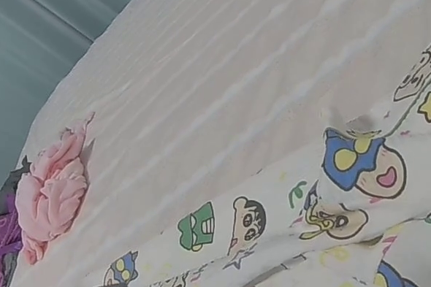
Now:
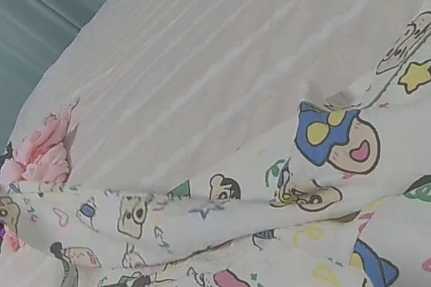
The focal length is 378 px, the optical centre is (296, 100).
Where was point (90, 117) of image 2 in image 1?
[107, 134]
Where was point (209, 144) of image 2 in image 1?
[230, 165]
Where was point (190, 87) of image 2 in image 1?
[208, 106]
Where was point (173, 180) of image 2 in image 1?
[195, 199]
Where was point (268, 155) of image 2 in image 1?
[291, 177]
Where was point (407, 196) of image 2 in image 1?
[427, 221]
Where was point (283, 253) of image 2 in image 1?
[309, 272]
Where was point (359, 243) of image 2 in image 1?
[383, 264]
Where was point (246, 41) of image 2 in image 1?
[264, 62]
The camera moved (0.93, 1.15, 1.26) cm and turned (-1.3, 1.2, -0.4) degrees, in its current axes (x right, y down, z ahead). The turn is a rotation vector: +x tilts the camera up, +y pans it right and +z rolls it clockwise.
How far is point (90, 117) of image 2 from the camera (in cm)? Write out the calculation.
Same point in image 1: (107, 134)
Lens distortion: too large to triangulate
Depth: about 63.5 cm
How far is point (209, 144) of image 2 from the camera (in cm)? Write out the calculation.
Same point in image 1: (230, 165)
Lens distortion: small
Without the rotation = (230, 165) rotated by (1.3, -1.2, 0.4) degrees = (222, 156)
Disparity in x = 222 - 209 = 13 px
Pixels from centre = 222 - 296 = -74 px
Depth = (focal length * move right - pixels from centre * move ahead) / disparity = (378 * 0.93 - (-74) * 1.26) / 13 = (351.54 - (-93.24)) / 13 = 444.78 / 13 = 34.2 cm
